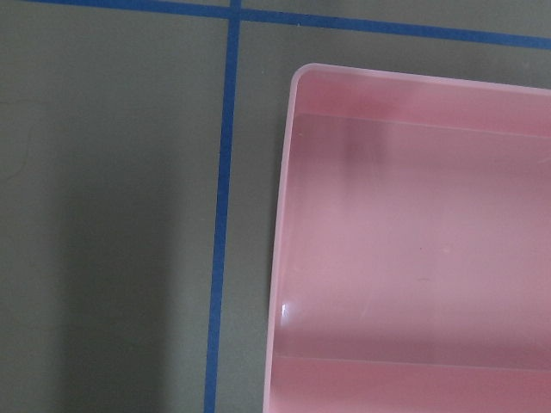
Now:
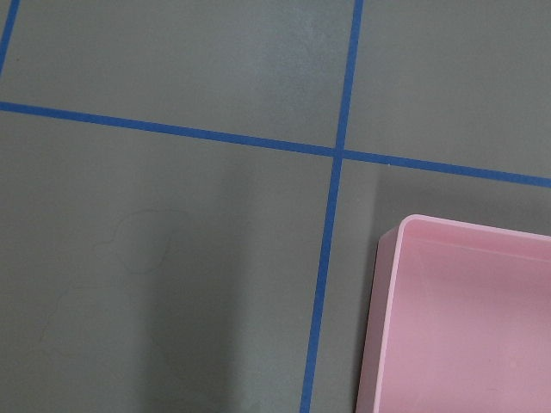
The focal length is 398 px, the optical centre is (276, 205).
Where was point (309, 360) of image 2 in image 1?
[215, 266]
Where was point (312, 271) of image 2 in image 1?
[211, 163]
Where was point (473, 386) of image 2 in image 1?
[402, 278]
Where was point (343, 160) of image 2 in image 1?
[242, 22]
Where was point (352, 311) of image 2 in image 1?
[262, 206]
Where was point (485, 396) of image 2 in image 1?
[415, 287]
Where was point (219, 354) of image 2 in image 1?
[108, 269]
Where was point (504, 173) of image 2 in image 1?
[438, 28]
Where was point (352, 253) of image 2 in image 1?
[259, 138]
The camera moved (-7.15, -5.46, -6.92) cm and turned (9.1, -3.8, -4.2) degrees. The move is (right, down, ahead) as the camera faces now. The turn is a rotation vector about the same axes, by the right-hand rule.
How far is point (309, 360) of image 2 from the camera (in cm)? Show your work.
Match in image 1: (215, 266)
Lens distortion: small
Corrected for the turn = (215, 266) rotated by (-9.1, 3.8, 4.2) degrees = (233, 328)
Parallax in x = 233 - 309 = -76 px
Pixels from centre = 233 - 276 = -43 px
Depth = (focal length × move right - pixels from centre × move ahead) / parallax = (398 × (-7.15) - (-43) × (-6.92)) / (-76) = (-2845.7 - 297.56) / (-76) = -3143.26 / (-76) = 41.4 cm
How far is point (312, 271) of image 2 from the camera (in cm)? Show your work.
Match in image 1: (211, 163)
Lens distortion: small
Corrected for the turn = (211, 163) rotated by (-9.1, 3.8, 4.2) degrees = (239, 223)
Parallax in x = 239 - 312 = -73 px
Pixels from centre = 239 - 276 = -37 px
Depth = (focal length × move right - pixels from centre × move ahead) / parallax = (398 × (-7.15) - (-37) × (-6.92)) / (-73) = (-2845.7 - 256.04) / (-73) = -3101.74 / (-73) = 42.5 cm
